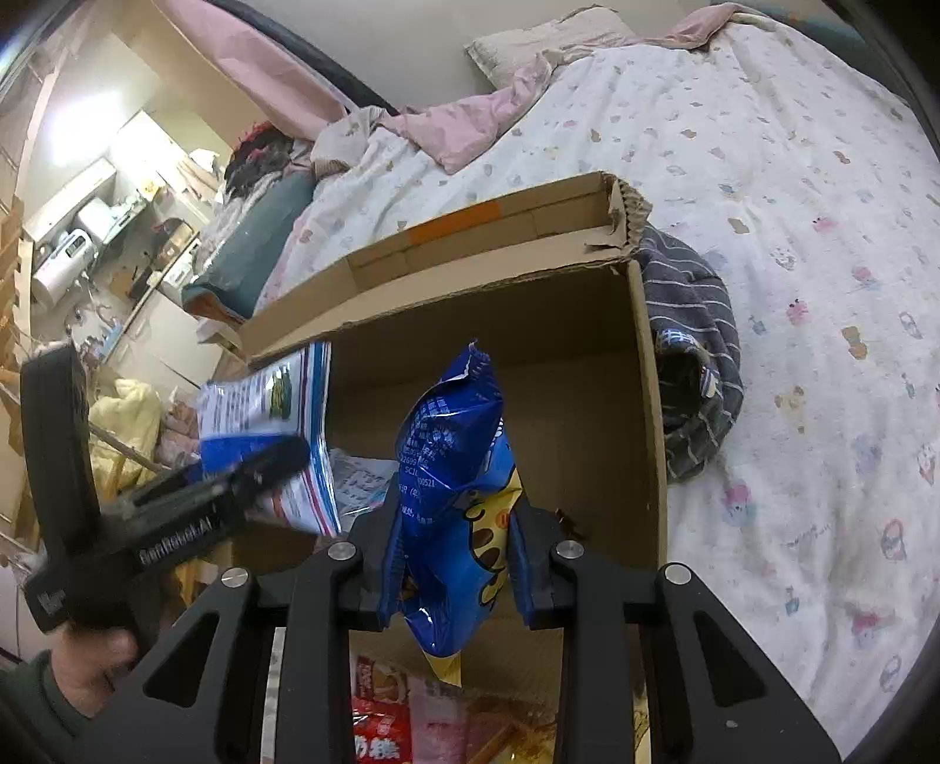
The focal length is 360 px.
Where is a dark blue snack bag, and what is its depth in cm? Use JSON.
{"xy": [458, 481], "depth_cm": 9.7}
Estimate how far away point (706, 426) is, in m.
0.160
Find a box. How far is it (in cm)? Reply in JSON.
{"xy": [533, 274], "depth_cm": 15.1}
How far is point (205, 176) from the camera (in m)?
2.006
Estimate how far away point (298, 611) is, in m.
0.057
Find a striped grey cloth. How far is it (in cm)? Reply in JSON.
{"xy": [693, 327], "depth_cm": 18.4}
